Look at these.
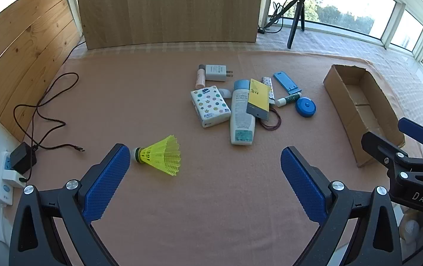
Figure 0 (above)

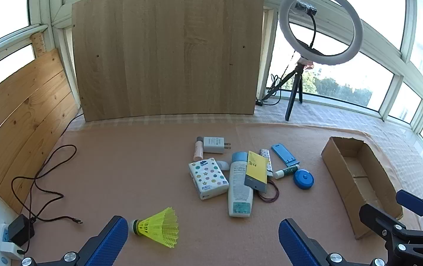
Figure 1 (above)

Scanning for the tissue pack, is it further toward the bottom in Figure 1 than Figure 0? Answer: Yes
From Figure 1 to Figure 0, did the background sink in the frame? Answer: No
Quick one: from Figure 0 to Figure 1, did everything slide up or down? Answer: Down
